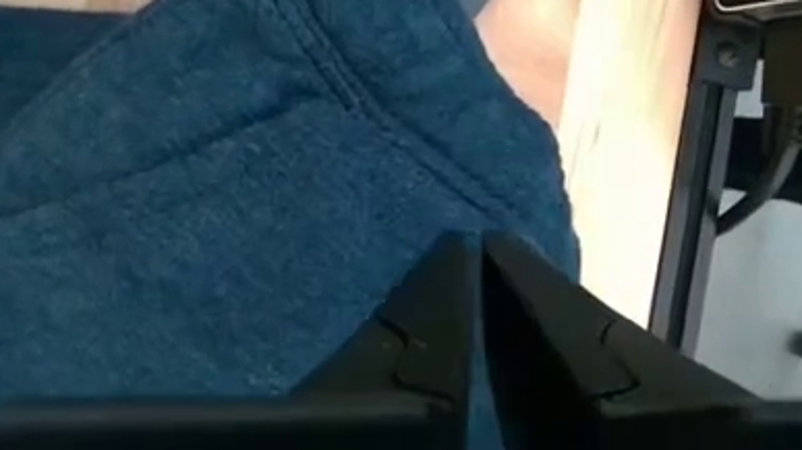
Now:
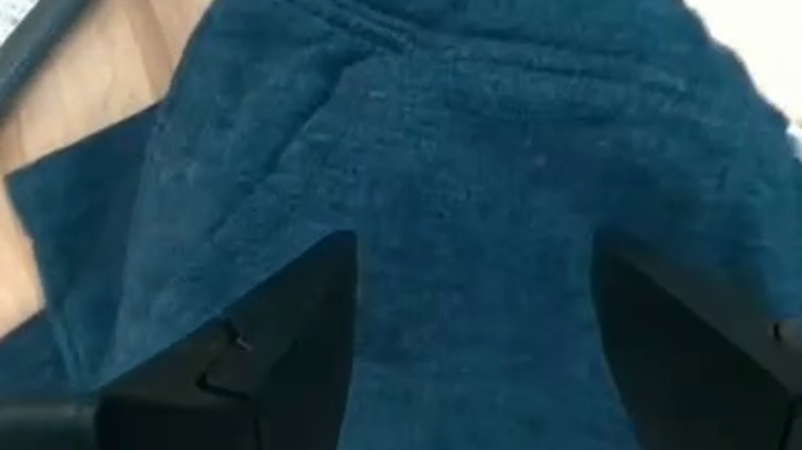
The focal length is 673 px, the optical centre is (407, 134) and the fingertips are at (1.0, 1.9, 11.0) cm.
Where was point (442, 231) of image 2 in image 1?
[319, 277]
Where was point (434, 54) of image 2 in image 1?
[375, 128]
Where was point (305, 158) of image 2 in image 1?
[232, 158]
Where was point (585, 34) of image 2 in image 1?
[495, 177]
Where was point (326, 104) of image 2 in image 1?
[270, 120]
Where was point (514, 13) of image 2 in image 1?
[451, 130]
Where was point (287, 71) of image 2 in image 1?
[249, 73]
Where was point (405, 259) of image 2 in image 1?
[276, 282]
